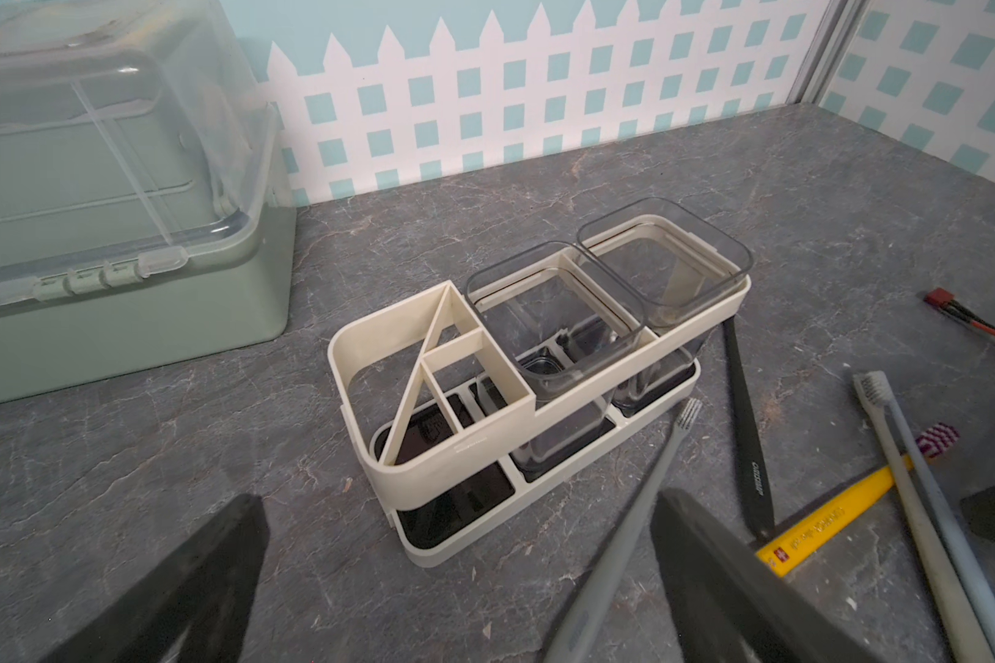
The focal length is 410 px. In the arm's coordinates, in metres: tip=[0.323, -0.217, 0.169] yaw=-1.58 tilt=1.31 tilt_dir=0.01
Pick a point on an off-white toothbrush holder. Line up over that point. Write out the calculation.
Off-white toothbrush holder: pixel (455, 468)
Spot straight below the gripper: (479, 651)
Offset right in the picture ≈ -0.005 m
Offset up in the picture ≈ 0.041 m
Picture right, in the arm's axes = (cos(yaw), sin(yaw)) = (cos(-1.58), sin(-1.58)) = (-0.009, -1.000)
Picture up, in the arm's axes = (-sin(yaw), cos(yaw)) = (1.000, -0.009)
Move = offset right × picture right + offset up × picture up = -0.005 × (-0.009, -1.000) + 0.041 × (1.000, -0.009) = (0.041, 0.005) m
Target = tip + move = (0.323, -0.217) + (0.041, 0.005) = (0.364, -0.212) m
Length of the move = √(0.041² + 0.005²) = 0.041 m
Lined up before moving (within 0.02 m)? 0.041 ≥ 0.02, so no
